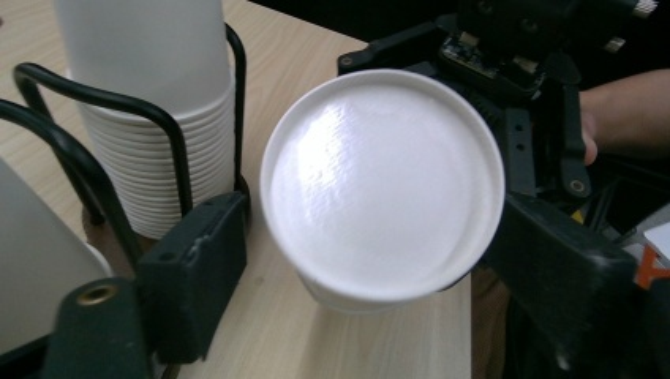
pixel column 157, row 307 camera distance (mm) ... 67
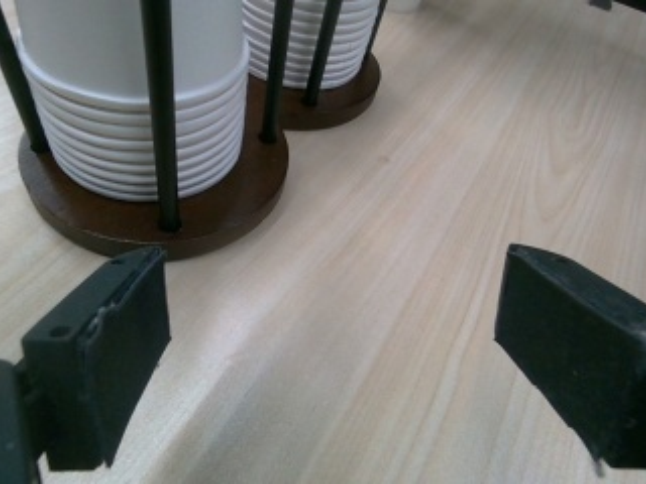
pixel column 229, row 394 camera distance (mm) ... 134
